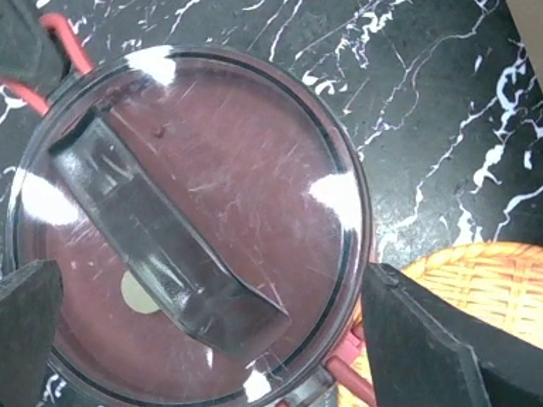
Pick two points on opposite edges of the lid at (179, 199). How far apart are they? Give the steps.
Real size ≈ 14.1 cm
Endpoints: (119, 62), (267, 401)
Apparent size = √((267 − 119)² + (401 − 62)²) = 370 px
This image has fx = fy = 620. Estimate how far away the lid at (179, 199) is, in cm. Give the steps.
Distance from the camera = focal length × real size ÷ apparent size = 620 × 14.1 ÷ 370 = 23.6 cm
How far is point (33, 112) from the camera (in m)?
0.460
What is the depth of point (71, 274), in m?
0.251
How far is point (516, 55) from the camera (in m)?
0.386
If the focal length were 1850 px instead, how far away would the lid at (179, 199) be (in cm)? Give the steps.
Distance from the camera = focal length × real size ÷ apparent size = 1850 × 14.1 ÷ 370 = 70.5 cm
